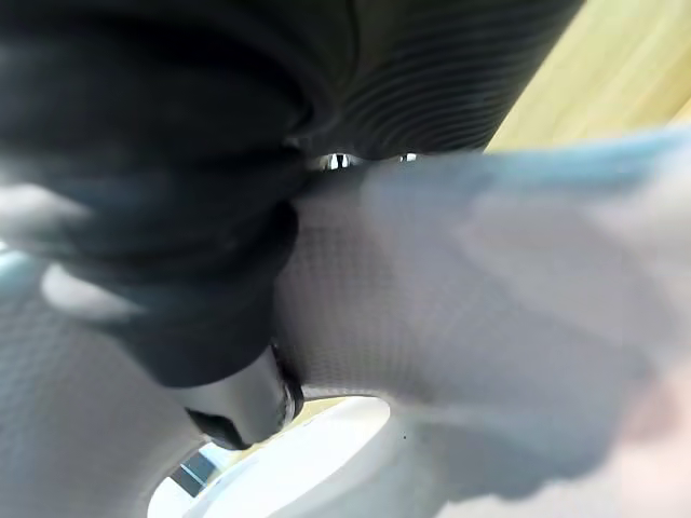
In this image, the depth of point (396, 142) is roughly 3 inches.
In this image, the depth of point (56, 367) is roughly 2 inches.
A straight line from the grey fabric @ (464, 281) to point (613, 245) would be 1 inch long.
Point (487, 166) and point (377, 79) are 1 inch apart.
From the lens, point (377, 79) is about 2 inches away.
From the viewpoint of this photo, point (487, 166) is 2 inches away.
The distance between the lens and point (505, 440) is 3 inches.
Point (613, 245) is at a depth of 2 inches.
